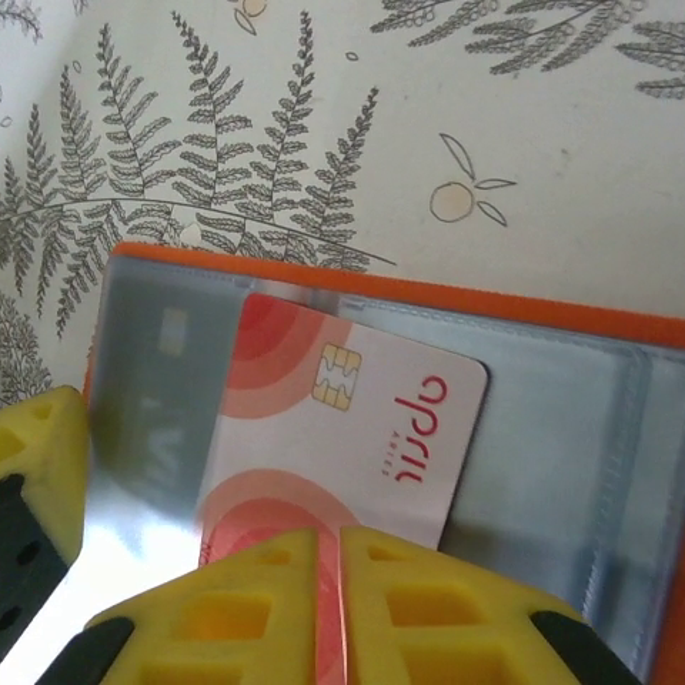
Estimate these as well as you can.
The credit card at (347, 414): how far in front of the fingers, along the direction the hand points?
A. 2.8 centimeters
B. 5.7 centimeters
A.

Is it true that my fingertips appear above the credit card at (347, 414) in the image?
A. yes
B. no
B.

